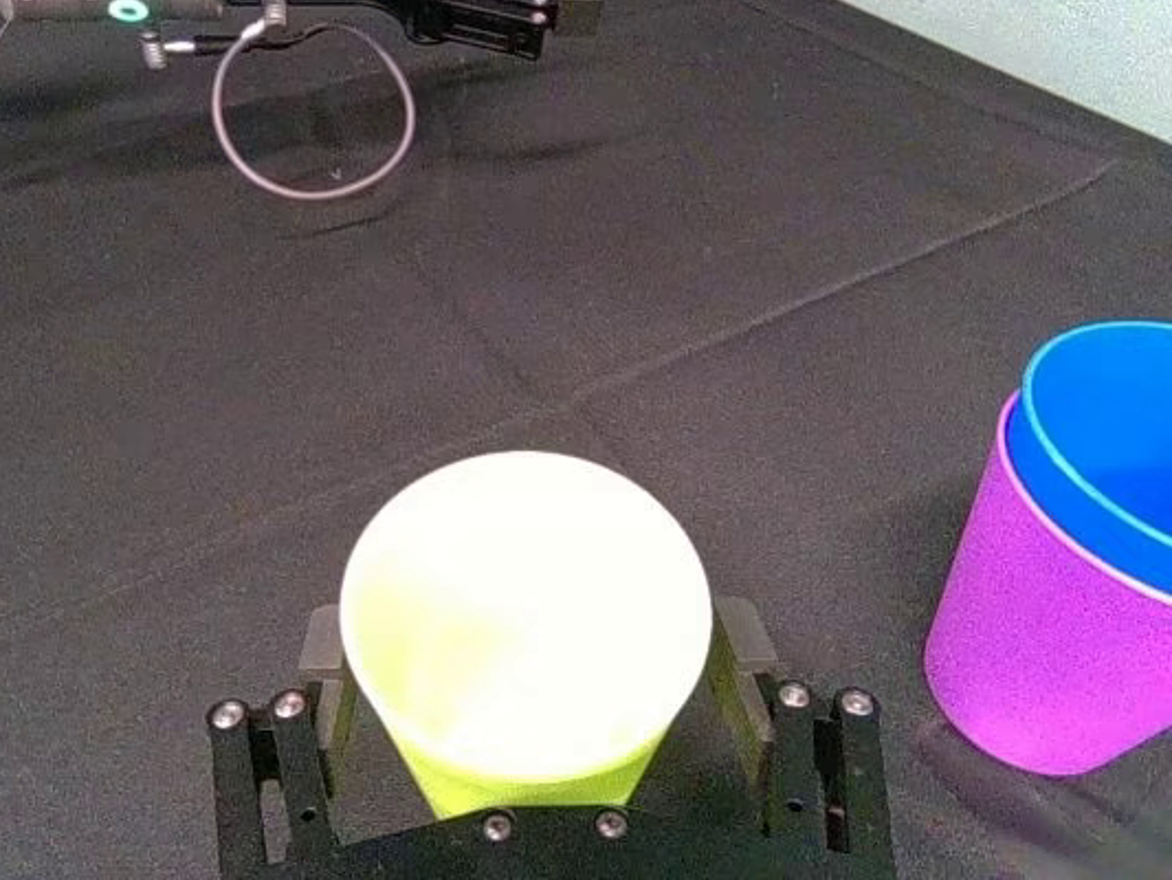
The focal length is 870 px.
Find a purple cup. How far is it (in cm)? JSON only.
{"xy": [1047, 661], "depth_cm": 17.1}
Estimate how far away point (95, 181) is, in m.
0.420
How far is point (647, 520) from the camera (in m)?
0.163
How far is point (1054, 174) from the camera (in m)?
0.389
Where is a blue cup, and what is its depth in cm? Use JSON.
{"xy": [1091, 416], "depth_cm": 19.0}
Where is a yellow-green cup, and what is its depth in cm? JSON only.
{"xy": [528, 606], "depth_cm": 17.5}
